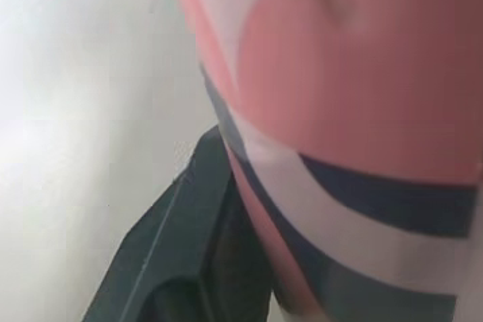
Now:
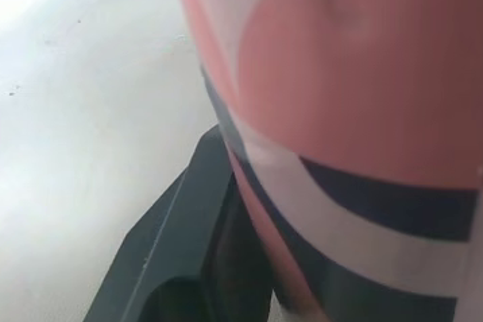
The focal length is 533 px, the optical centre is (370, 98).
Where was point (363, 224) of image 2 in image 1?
moved
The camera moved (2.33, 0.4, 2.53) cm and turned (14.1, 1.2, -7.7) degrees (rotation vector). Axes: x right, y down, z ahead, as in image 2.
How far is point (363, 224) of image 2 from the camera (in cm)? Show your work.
Same point in image 1: it moved, so can't triangulate
Depth ≈ 5.4 cm
